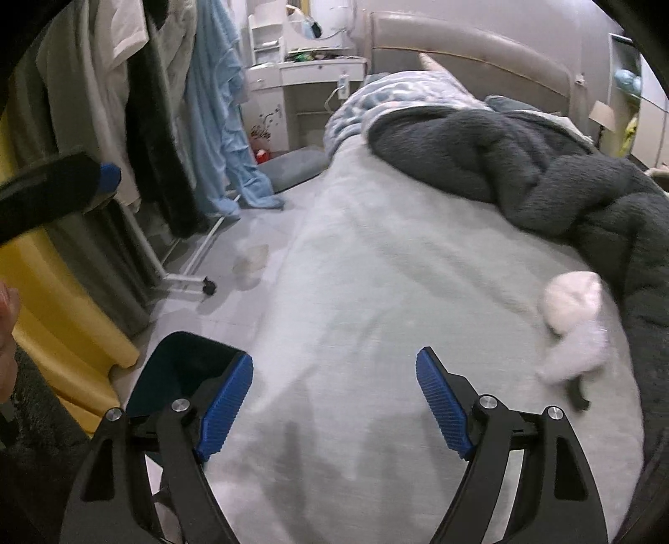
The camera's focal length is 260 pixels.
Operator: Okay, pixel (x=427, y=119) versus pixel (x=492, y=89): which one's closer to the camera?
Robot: pixel (x=427, y=119)
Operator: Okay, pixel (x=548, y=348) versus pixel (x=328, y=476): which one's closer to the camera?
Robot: pixel (x=328, y=476)
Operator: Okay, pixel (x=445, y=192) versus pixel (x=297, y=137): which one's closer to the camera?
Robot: pixel (x=445, y=192)
